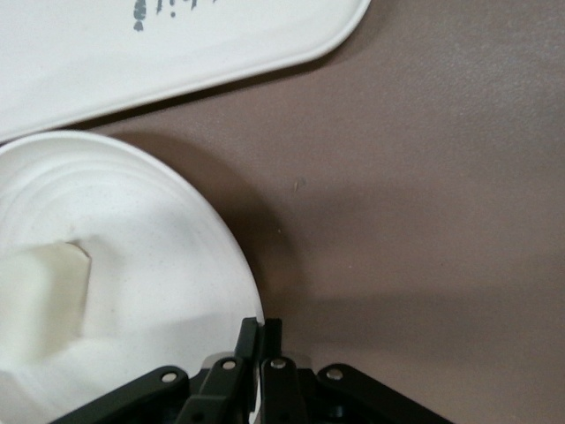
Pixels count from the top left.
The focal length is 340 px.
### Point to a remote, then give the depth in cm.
No remote visible.

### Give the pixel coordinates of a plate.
column 151, row 256

